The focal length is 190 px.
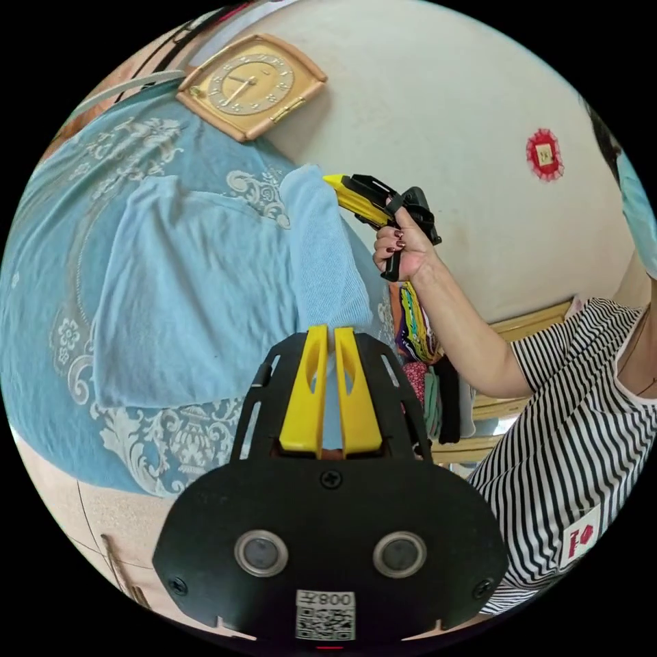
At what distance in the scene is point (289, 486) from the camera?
1.75 inches

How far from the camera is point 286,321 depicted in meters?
0.580

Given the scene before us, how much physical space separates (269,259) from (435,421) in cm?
124.3

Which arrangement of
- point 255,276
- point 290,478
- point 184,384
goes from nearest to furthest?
point 290,478 → point 184,384 → point 255,276

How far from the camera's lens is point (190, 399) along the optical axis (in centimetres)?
31.8

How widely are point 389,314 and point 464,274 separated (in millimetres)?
861

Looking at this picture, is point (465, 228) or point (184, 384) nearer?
point (184, 384)

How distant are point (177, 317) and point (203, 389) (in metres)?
0.163

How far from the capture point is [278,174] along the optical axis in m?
0.693

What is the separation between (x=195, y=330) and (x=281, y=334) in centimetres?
25.1

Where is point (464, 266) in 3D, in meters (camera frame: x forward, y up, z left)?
(1.365, 0.567, -1.157)

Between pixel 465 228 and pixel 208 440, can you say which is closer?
pixel 208 440

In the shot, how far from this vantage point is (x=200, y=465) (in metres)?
0.286

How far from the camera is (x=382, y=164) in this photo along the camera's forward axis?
0.790 m

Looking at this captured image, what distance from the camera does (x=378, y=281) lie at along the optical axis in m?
1.330

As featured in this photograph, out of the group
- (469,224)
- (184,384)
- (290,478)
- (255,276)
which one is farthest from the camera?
(469,224)

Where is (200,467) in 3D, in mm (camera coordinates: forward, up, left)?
(285, -287, 277)

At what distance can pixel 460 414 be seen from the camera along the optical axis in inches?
39.04

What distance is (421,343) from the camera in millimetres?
1307

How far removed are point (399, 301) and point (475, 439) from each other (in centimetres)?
203.2

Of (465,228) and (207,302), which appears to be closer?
(207,302)

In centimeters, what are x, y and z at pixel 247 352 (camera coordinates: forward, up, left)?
(45.7, -5.1, 21.3)

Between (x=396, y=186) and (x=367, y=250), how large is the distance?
0.501 m
